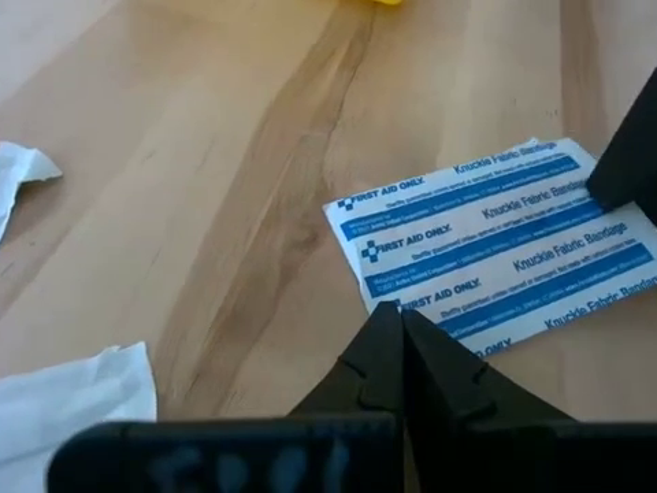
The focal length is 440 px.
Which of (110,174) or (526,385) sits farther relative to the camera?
(110,174)

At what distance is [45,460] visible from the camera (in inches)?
3.10

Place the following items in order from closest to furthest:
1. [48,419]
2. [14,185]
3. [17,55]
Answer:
[48,419], [14,185], [17,55]

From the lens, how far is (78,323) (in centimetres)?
9.1

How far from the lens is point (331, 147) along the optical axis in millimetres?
121

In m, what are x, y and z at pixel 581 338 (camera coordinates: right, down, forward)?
(0.056, 0.021, 0.094)

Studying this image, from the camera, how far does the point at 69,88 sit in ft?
0.405

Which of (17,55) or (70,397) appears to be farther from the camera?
(17,55)

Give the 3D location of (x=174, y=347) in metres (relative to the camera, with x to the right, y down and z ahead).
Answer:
(-0.030, 0.020, 0.090)

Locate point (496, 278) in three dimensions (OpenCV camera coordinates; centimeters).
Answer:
(3.9, 0.8, 10.1)

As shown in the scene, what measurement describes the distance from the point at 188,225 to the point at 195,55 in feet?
0.197

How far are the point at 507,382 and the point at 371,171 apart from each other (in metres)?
0.067

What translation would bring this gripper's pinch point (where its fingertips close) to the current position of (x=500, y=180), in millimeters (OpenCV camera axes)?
(28, -38, 10)

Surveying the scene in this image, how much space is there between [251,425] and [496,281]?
3.12 inches

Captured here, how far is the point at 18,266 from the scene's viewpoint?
97 millimetres

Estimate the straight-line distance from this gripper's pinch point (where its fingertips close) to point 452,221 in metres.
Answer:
0.029

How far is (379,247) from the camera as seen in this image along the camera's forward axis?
0.106 metres

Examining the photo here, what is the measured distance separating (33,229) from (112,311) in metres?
0.028

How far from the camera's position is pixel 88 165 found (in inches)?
4.39

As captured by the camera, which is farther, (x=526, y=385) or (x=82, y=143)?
(x=82, y=143)

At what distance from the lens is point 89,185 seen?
10.9 centimetres

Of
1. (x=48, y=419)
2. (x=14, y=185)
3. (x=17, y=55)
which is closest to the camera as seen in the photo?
(x=48, y=419)

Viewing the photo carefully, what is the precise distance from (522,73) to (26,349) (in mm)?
155

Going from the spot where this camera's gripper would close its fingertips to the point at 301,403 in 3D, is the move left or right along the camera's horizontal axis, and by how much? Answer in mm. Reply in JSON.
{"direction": "left", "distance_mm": 23}

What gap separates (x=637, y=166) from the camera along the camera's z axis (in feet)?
0.352

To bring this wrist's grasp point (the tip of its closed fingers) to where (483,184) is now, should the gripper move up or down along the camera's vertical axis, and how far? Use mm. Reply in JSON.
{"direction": "up", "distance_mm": 37}

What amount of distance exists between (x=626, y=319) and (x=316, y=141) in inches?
3.48
